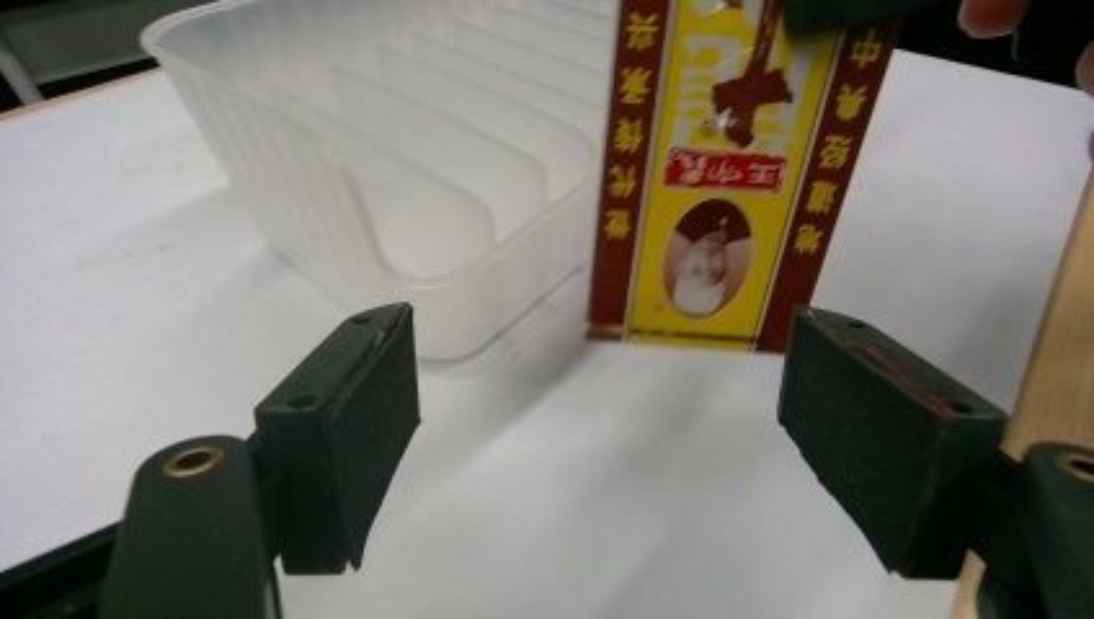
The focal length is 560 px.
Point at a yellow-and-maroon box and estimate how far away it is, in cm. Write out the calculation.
Location: (741, 101)
Opposite edges: (604, 161), (845, 186)
Span in the image = sqrt((845 - 604)^2 + (186 - 161)^2) = 242 px
Actual span: about 5.8 cm
Depth = focal length * actual span / span in the image = 560 * 5.8 / 242 = 13.4 cm
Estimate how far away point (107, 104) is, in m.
0.340
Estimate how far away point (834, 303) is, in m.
0.235
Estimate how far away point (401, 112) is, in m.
0.230
